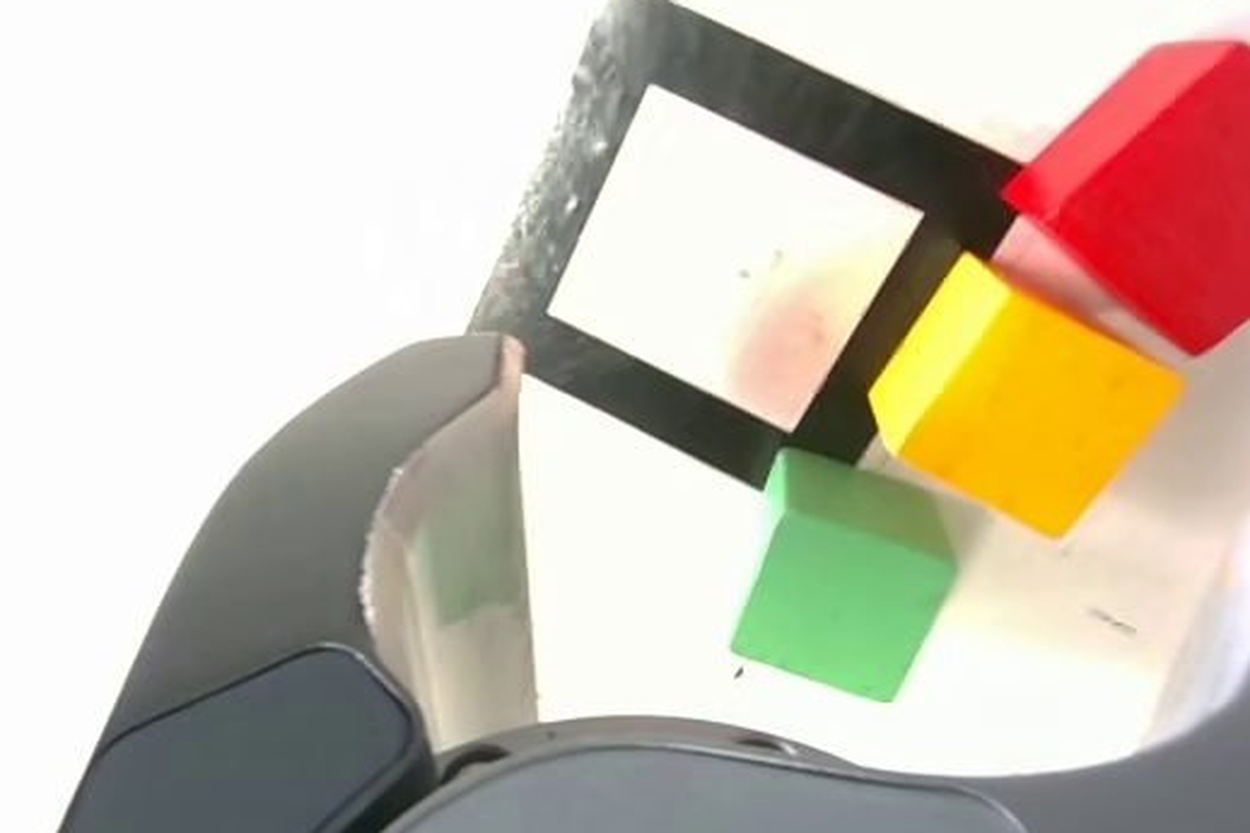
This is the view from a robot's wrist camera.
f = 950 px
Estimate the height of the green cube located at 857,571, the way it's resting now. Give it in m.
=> 0.040
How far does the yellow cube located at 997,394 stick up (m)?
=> 0.041
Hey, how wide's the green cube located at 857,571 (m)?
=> 0.038
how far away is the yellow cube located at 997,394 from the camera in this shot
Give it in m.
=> 0.187
